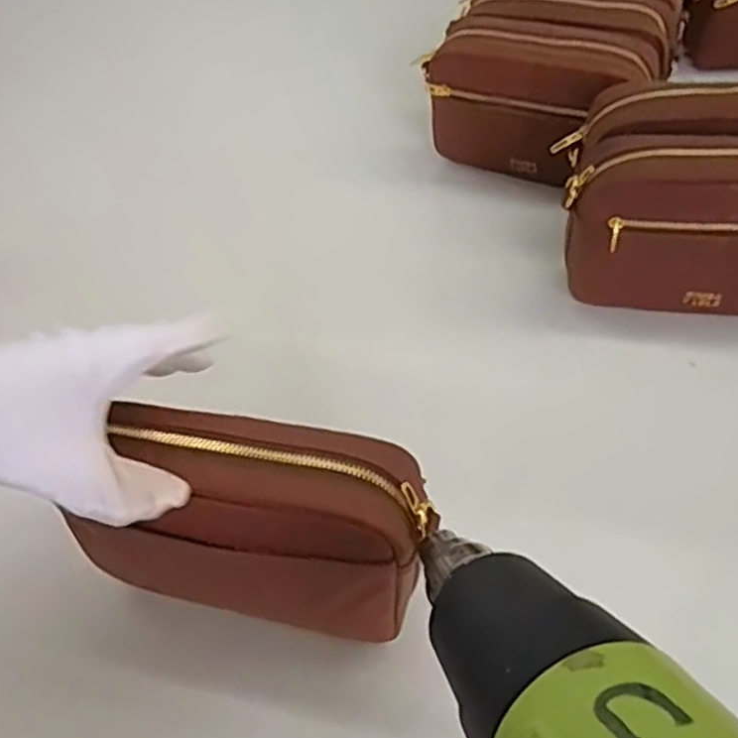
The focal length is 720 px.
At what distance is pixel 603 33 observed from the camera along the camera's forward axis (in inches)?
23.92

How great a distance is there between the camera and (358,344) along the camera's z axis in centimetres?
59.3

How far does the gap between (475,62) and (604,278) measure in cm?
22.1

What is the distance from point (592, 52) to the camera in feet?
1.932

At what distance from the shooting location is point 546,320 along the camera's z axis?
573mm

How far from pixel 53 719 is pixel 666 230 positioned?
0.494 metres

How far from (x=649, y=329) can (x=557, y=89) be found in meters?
0.210

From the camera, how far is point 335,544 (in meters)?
0.337

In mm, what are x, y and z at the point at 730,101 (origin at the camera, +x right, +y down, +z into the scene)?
(254, -187, 518)

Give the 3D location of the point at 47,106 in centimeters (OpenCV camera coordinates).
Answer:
(-39.5, -32.0, 89.9)

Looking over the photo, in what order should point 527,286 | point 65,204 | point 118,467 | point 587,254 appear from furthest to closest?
point 65,204
point 527,286
point 587,254
point 118,467

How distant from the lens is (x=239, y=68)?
2.981 feet

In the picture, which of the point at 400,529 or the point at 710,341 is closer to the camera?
the point at 400,529

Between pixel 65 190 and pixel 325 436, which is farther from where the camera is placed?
pixel 65 190

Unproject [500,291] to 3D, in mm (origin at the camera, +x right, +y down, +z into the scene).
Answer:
(109, -63, 602)

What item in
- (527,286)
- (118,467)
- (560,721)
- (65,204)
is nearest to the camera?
(560,721)

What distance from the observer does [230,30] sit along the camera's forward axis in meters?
0.956

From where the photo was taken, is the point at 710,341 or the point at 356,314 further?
the point at 356,314

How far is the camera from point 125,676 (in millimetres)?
408

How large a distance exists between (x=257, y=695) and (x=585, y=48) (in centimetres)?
54.0

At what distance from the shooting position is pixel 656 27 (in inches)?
24.14

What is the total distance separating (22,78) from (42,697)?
815 millimetres

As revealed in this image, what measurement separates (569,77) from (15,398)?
481 millimetres
